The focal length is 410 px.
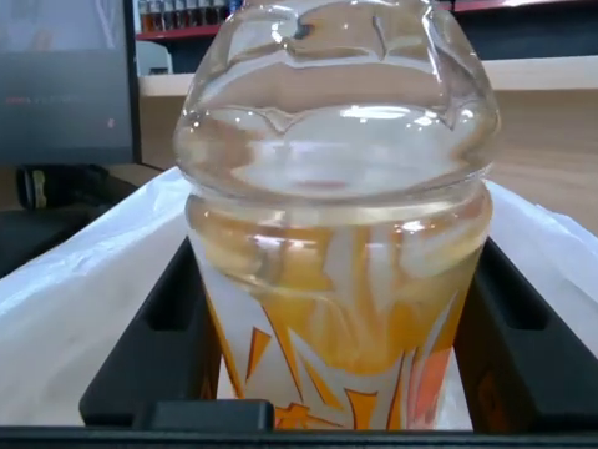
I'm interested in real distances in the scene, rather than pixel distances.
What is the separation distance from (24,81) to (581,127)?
0.497 m

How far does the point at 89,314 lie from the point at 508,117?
14.31 inches

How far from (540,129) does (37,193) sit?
631mm

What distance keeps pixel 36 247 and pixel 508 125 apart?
52.0cm

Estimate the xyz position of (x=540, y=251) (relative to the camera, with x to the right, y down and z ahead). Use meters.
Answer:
(0.125, 0.014, 0.207)

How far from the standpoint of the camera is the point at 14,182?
587 millimetres

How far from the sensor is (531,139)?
353 millimetres

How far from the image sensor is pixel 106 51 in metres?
0.363

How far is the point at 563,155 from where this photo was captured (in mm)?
346

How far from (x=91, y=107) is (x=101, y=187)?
0.727 feet

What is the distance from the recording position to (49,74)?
0.372 meters

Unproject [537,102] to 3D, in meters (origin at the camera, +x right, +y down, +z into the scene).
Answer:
(0.205, -0.105, 0.344)

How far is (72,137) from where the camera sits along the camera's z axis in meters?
0.372

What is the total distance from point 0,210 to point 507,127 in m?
0.665

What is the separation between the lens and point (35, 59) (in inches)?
14.70

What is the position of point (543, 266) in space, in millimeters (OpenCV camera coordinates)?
(127, 22, 207)

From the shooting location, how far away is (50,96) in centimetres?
37.3

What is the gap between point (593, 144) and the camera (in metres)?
0.334
